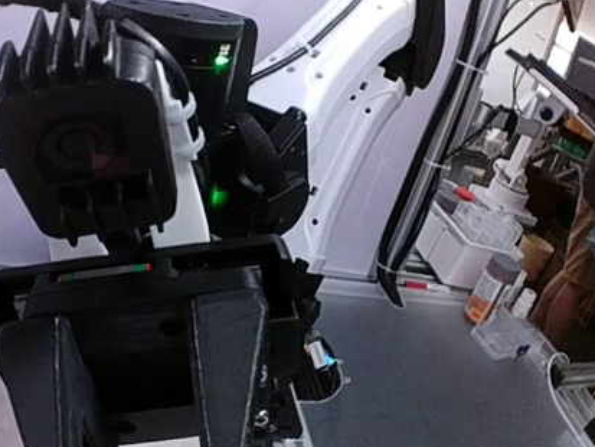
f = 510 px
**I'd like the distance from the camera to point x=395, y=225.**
75.1 centimeters

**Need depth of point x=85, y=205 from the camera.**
10.9 centimeters

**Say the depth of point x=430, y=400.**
57.0 centimeters

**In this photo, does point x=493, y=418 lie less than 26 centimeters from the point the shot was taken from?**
No

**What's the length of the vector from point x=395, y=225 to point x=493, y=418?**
31.3 centimeters

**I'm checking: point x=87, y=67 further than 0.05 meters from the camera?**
Yes

